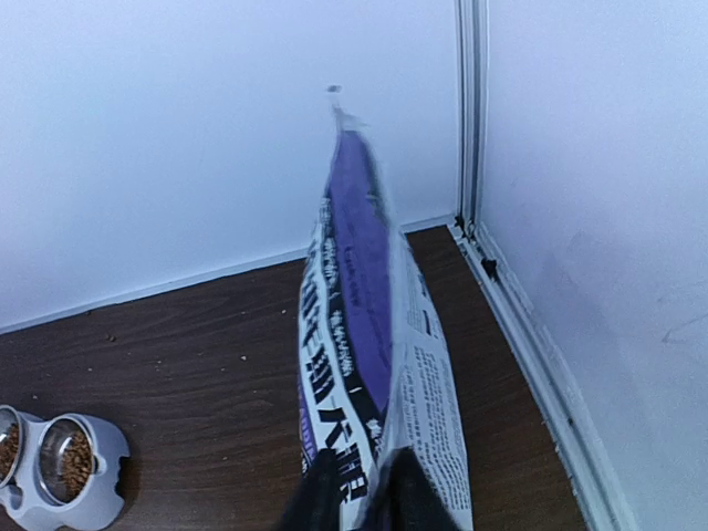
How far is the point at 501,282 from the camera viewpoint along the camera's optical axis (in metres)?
0.513

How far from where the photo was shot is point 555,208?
0.374 m

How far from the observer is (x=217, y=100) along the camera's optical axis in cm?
42.7

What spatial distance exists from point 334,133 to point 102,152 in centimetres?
33.6

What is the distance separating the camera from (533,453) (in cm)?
32.9

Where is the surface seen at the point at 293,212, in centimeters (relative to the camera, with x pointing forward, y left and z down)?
(56.3, 10.0, -7.6)

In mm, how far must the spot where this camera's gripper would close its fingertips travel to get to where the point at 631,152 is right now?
300

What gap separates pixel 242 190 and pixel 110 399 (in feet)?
1.203

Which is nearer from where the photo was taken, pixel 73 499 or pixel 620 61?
pixel 620 61

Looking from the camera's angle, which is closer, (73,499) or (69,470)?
(73,499)

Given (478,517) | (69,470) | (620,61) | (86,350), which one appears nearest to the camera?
(620,61)

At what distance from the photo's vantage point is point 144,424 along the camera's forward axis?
1.325 ft

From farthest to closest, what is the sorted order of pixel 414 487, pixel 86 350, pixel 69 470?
pixel 86 350 > pixel 69 470 > pixel 414 487

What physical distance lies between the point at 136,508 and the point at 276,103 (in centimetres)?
53.3

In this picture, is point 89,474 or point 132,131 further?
point 132,131

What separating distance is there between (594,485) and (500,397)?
0.151 metres

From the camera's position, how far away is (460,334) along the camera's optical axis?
44.8 cm

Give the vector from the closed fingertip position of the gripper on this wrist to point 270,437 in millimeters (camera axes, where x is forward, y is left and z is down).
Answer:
(291, 101, 141)

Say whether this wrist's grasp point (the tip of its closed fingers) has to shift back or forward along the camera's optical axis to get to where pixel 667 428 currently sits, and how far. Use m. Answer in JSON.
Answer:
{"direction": "forward", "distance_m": 0.134}

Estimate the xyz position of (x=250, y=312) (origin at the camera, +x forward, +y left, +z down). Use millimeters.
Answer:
(518, 155, 71)

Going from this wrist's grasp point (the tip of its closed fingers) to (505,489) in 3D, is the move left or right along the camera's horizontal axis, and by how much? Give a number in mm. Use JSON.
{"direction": "right", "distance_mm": 143}

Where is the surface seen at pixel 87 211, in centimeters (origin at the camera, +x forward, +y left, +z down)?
(48.0, 42.7, -8.0)

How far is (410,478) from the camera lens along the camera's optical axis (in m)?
0.073

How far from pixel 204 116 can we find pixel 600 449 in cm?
62.4

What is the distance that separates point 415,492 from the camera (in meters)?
0.067

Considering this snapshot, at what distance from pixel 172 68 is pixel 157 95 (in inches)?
1.66

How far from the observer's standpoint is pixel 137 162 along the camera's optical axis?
17.87 inches
